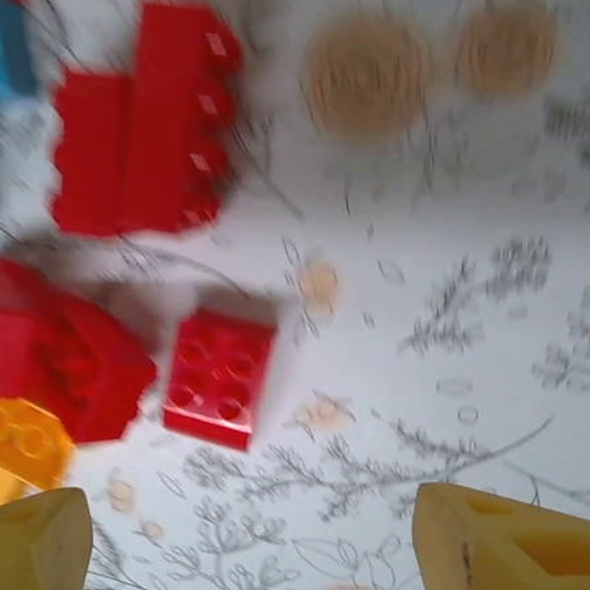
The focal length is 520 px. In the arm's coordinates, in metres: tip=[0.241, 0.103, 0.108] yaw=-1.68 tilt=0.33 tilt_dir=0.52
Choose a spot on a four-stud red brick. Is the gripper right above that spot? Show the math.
Four-stud red brick: at (219, 375)
Where the gripper would land: (300, 365)
Gap right in the image ~ -0.025 m
Gap up in the image ~ 0.000 m
Image right, in the arm's axes = (cos(yaw), sin(yaw)) = (cos(-1.68), sin(-1.68)) = (-0.109, -0.994)
Image up, in the arm's axes = (-sin(yaw), cos(yaw)) = (0.994, -0.109)
Move = gap right * image right + gap up * image up = -0.025 * (-0.109, -0.994) + 0.000 * (0.994, -0.109) = (0.003, 0.025) m
Goal = tip + move = (0.241, 0.103) + (0.003, 0.025) = (0.244, 0.128) m
Length of the move = sqrt(0.003**2 + 0.025**2) = 0.025 m
Lined up (within 0.02 m)? 0.025 >= 0.02, so no
